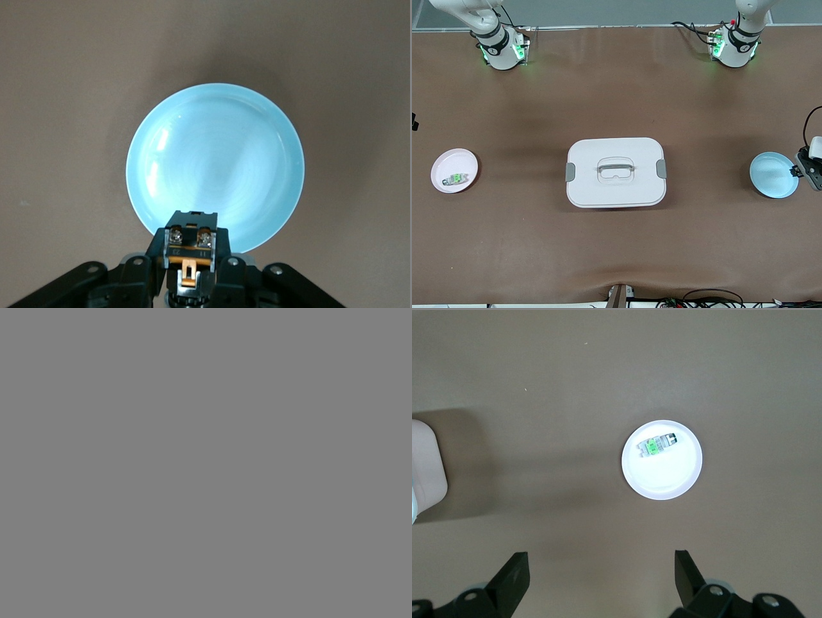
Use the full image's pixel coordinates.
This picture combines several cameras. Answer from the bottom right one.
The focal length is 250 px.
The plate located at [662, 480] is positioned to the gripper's right.
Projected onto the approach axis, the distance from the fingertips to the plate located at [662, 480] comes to 42 cm.
